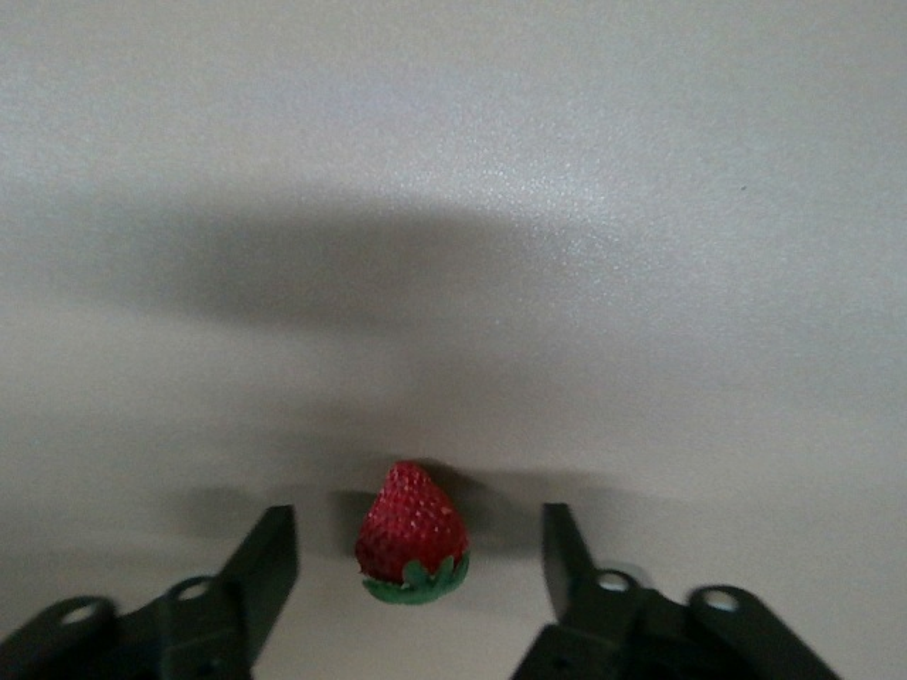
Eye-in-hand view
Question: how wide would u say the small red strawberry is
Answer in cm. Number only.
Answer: 3.1

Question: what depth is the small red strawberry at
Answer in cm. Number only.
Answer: 14.3

